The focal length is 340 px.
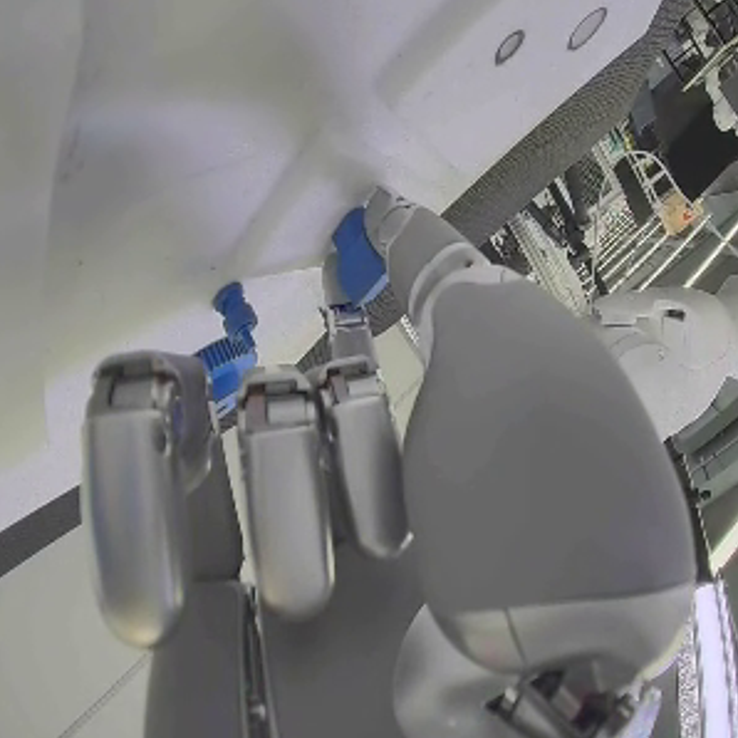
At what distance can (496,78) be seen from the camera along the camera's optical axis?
3.98 inches

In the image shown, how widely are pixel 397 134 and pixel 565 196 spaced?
73.5 cm

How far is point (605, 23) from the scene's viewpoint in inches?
3.69

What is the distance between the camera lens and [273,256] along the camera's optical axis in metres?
0.127

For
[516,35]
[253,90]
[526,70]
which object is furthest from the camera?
[526,70]

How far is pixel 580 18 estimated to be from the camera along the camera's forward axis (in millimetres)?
84

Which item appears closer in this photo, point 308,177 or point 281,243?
point 308,177

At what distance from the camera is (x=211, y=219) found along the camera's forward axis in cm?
8.6

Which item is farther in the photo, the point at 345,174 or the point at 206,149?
the point at 345,174

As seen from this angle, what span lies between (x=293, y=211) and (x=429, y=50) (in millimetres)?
61

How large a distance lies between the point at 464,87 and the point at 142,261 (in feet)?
0.367

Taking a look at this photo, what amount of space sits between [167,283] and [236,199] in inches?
1.28

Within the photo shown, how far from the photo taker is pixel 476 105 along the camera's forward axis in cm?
11.3

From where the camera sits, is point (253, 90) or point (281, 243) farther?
point (281, 243)

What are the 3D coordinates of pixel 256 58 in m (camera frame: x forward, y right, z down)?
(0.053, -0.024, -0.047)

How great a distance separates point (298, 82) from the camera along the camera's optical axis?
0.064 m

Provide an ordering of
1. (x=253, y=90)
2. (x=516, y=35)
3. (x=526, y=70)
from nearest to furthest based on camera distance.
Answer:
1. (x=253, y=90)
2. (x=516, y=35)
3. (x=526, y=70)

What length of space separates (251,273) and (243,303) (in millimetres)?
11

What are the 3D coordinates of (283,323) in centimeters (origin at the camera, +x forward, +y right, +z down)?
(20.6, -5.3, -2.2)

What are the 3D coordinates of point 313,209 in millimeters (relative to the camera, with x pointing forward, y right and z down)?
(116, -21, -46)

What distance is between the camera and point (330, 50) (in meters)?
0.061

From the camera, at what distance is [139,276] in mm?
83

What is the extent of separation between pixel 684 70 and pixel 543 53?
9.944 feet
